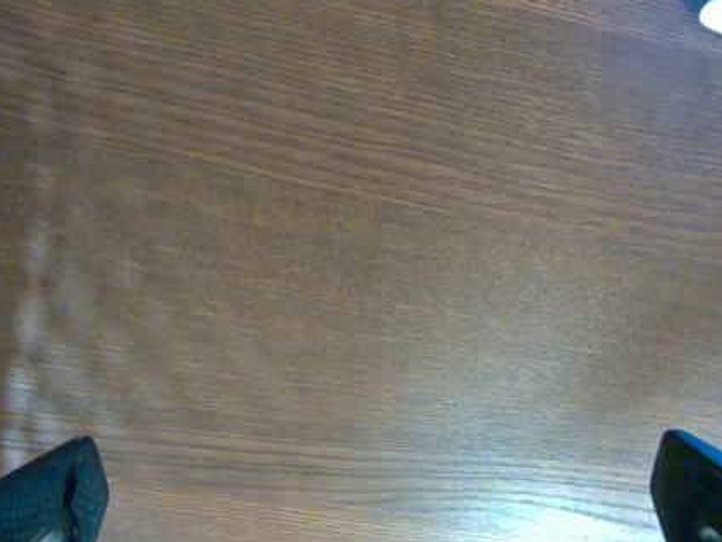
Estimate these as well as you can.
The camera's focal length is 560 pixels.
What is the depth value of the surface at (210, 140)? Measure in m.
0.282
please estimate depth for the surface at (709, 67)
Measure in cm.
28.7
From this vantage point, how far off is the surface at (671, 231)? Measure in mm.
300
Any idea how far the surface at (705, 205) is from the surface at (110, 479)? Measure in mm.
358
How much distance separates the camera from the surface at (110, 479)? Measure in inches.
12.0
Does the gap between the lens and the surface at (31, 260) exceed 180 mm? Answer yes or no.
yes
